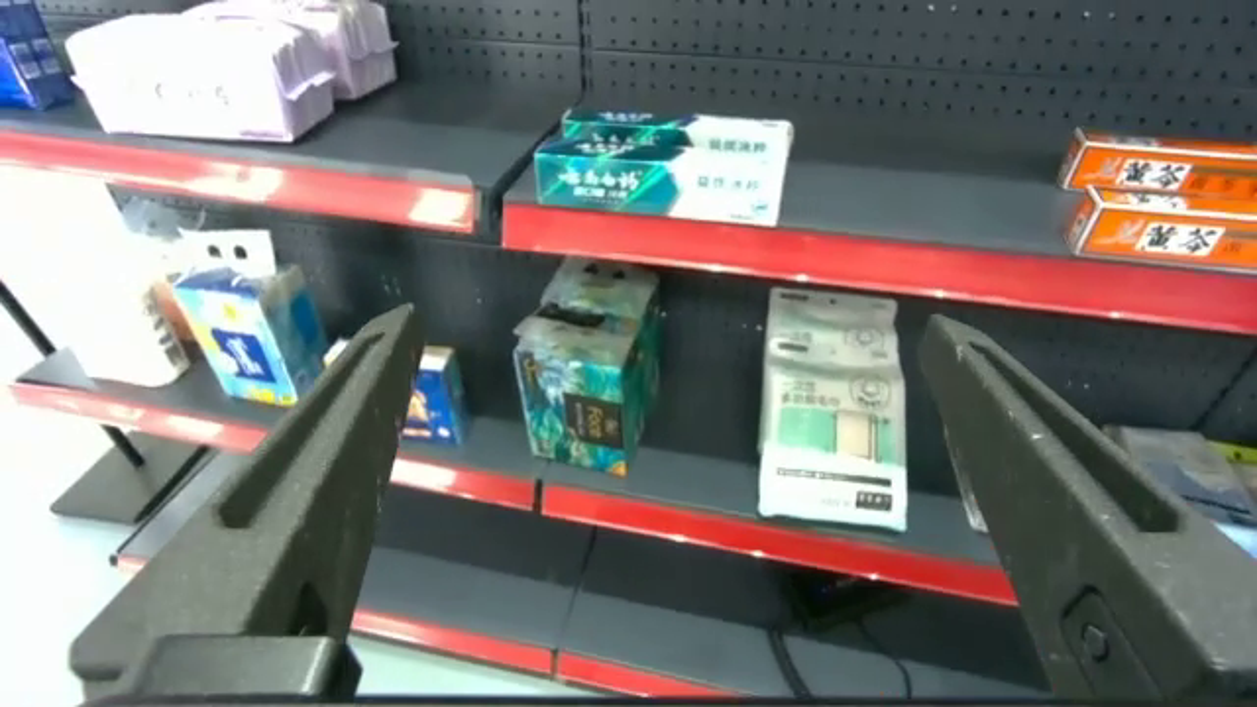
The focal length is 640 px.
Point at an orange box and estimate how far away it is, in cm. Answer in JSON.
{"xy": [1142, 226], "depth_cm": 47.4}
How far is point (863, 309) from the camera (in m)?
0.881
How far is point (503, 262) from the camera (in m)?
0.948
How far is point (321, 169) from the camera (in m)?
0.585
